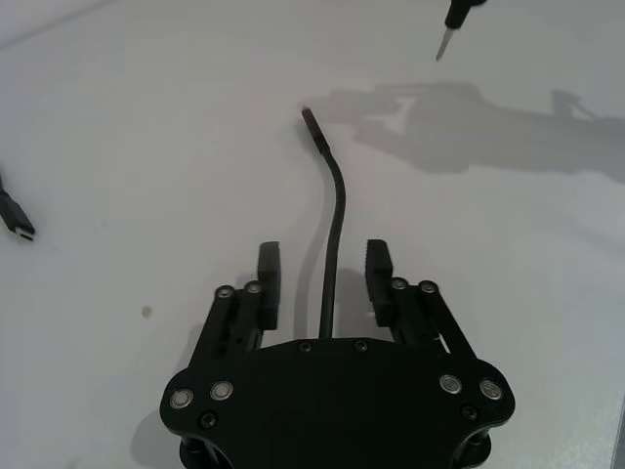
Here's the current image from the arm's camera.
Operator: Any idea how far the spot at pixel (609, 325) is from the spot at pixel (618, 154), in inches? Answer in JSON.
Robot: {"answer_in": 5.3}
Operator: Give me the depth of the spot at pixel (595, 96). Answer in inches. Answer in JSON.
Robot: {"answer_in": 11.6}
Operator: Estimate the real-world distance between the spot at pixel (227, 43) and the spot at pixel (595, 96). Answer in inches. Answer in JSON.
Robot: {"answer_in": 12.3}
